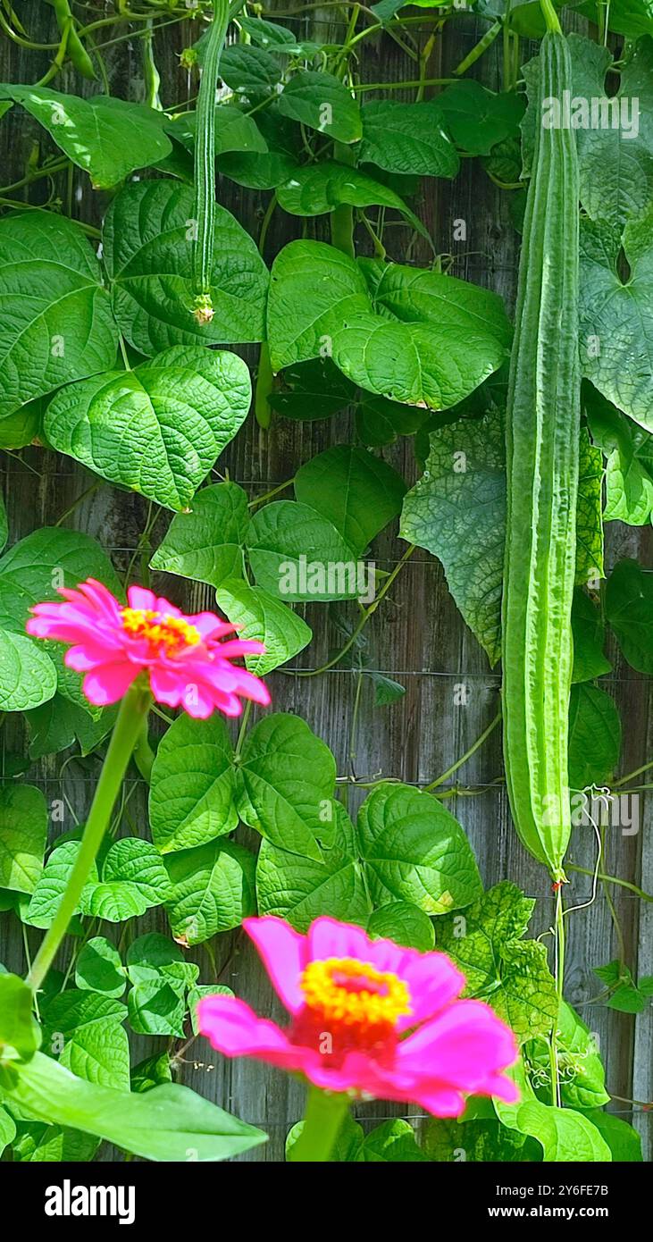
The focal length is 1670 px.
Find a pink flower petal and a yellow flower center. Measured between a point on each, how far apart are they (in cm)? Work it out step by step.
Pink flower petal: at (280, 956), depth: about 38.6 cm
Yellow flower center: at (354, 993), depth: about 37.7 cm
Offset across the image: about 1.8 cm
Depth offset = 38.6 - 37.7 = 0.9 cm
Distance = sqrt(offset across the image^2 + depth offset^2) = sqrt(1.8^2 + 0.9^2) = 2.0 cm
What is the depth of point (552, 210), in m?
0.947
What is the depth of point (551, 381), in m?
0.954
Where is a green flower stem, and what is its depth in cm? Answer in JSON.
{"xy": [96, 824], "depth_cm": 41.0}
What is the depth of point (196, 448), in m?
0.917
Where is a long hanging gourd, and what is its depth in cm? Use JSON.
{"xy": [540, 478], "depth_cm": 95.8}
